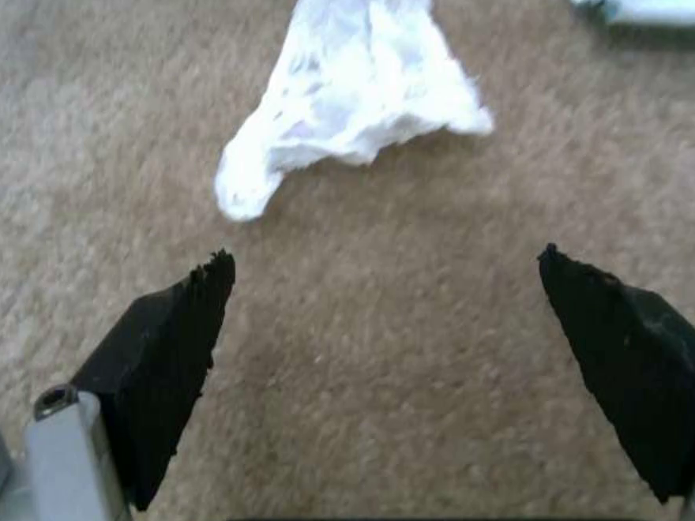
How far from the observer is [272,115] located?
0.15 m

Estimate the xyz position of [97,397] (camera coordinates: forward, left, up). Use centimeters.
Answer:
(6.9, 4.5, -1.8)

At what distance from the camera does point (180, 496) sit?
0.12m

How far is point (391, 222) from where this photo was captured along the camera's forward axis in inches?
5.57

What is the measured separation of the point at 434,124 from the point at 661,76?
0.10m

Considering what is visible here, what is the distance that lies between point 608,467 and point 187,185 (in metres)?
0.16

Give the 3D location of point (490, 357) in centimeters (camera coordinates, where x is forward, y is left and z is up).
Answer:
(12.0, -4.5, -2.3)

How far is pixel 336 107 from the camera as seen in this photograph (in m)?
0.14

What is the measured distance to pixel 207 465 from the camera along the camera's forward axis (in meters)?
0.12

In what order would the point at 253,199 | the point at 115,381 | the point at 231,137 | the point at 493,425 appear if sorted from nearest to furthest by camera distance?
1. the point at 115,381
2. the point at 493,425
3. the point at 253,199
4. the point at 231,137

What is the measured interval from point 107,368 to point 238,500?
0.181 ft

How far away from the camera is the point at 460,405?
0.378ft

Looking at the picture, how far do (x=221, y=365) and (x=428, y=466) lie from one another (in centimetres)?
7.0

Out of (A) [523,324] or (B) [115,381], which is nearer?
(B) [115,381]

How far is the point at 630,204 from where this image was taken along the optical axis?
133mm

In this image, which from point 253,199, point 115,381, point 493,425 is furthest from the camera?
point 253,199

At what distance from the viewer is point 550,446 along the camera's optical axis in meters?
0.11

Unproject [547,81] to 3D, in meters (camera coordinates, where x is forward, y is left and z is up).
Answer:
(0.157, -0.083, 0.056)

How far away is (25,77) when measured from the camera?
0.19 m

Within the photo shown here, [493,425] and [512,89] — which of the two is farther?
[512,89]

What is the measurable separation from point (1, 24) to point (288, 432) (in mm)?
232

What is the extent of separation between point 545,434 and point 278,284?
0.09 metres
